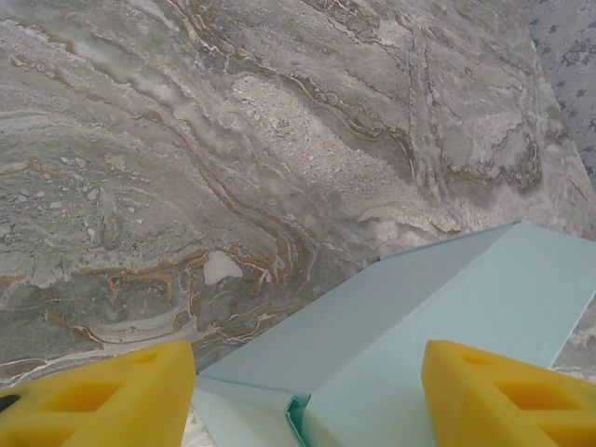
Input: Is pixel column 240, row 136 more distant from the camera than 100 mm? (Y/N)
Output: Y
Input: For this image, determine the depth of pixel column 27, row 265. [mm] No need to be exact.
Output: 154
Input: Checking: how far is pixel column 27, row 265 from pixel column 405, row 109 (mm)? No need to be exact.
Output: 300
Input: distance camera pixel column 405, row 109
[mm] No need to be exact.
Output: 330
Input: Estimate depth: pixel column 380, row 235. [mm] No need to be exact.
Output: 271
Input: Is pixel column 325, row 20 further back in the scene than pixel column 347, row 301? (Y/N)
Output: Y
Input: If I'm looking through this camera, how far away is pixel column 108, row 366 (mm)? No need to be exact.
Output: 75
